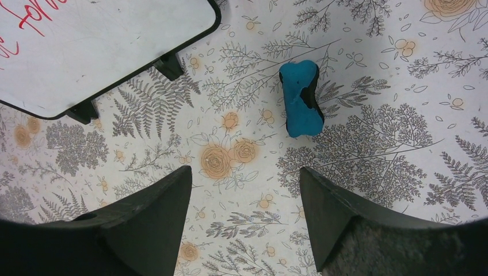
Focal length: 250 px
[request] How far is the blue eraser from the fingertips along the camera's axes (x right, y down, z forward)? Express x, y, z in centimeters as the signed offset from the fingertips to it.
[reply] (5.1, -8.1, 8.8)
